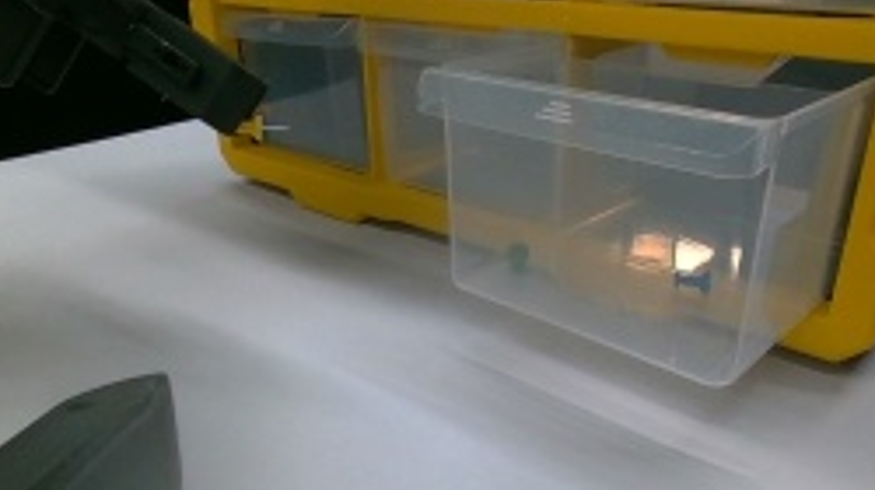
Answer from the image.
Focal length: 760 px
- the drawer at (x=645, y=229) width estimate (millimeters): 127
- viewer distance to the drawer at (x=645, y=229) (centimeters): 22.6
